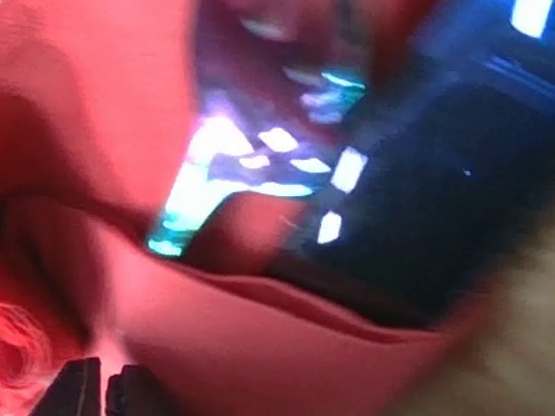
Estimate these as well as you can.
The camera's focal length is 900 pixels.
[request] Tell me the distance from the viewpoint to the blue serrated knife seen at column 522, row 29. In m, please.
[reply] 0.066 m
[request] Quick one: depth of point column 334, row 167 (m)?
[reply] 0.090 m
[request] Tell me the distance from the viewpoint to point column 548, row 272. In m, please.
[reply] 0.077 m
[request] Is point column 315, row 20 located more distant from the camera compared to point column 31, row 376?
[reply] no
[request] hey which is further back, point column 431, row 71 or point column 146, row 149
[reply] point column 146, row 149
